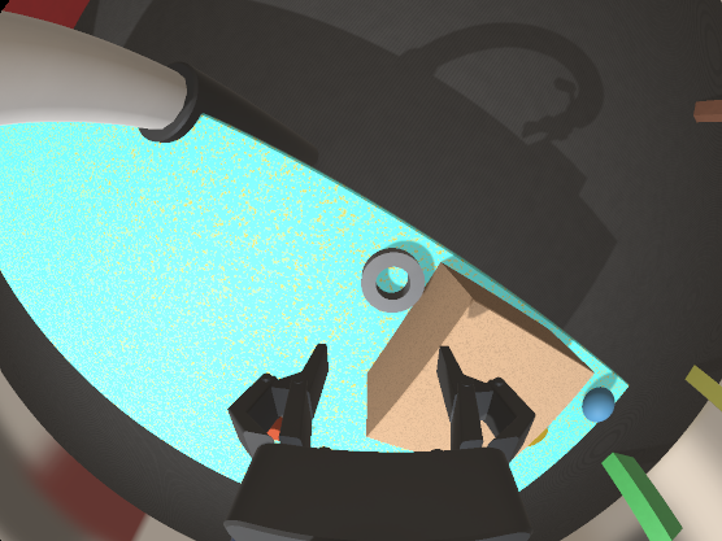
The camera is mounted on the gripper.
[request] Pick the nearer of the box seen at (479, 353) and the ball seen at (597, 404).
A: the box B: the ball
[reply] A
[request] Pick the nearer of the surface at (339, 271) and the surface at (570, 144).
A: the surface at (339, 271) B: the surface at (570, 144)
[reply] A
[request] Pick the nearer of the surface at (343, 331) and the surface at (621, 332).
A: the surface at (343, 331) B: the surface at (621, 332)
[reply] A
[request] Pick the nearer of the surface at (100, 221) and the surface at (412, 82).
A: the surface at (412, 82) B: the surface at (100, 221)
[reply] B
